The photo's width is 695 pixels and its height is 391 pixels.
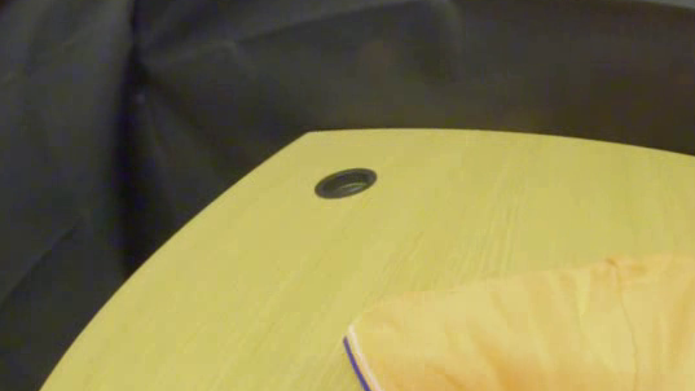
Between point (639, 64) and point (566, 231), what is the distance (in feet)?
0.90

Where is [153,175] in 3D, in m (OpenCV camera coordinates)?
(-0.439, -0.082, 0.866)

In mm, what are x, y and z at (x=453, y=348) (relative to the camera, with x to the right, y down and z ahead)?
(44, 74, 160)

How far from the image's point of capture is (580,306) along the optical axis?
169 millimetres

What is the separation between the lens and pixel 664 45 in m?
0.33

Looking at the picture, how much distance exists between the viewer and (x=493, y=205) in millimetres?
297

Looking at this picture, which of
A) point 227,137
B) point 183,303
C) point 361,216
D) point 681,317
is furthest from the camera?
point 227,137

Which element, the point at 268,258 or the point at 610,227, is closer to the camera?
the point at 610,227

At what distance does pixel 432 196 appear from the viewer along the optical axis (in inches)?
13.02

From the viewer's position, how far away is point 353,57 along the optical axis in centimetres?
53.4

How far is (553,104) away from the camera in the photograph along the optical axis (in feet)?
1.40

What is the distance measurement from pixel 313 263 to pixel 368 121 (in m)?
0.34

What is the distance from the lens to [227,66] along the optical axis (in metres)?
0.65

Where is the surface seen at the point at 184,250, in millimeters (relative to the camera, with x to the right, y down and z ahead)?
(-150, 44, 357)

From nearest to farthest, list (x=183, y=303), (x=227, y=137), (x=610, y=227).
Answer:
1. (x=610, y=227)
2. (x=183, y=303)
3. (x=227, y=137)

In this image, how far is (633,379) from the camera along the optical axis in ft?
0.41

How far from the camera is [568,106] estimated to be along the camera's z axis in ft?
1.37

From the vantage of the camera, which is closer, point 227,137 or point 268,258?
point 268,258

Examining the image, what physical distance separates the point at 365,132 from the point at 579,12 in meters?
0.30

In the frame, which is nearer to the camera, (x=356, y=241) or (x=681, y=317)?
(x=681, y=317)

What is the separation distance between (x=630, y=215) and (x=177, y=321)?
0.34m

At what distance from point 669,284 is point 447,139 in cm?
31.5

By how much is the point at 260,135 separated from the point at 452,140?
35.4cm
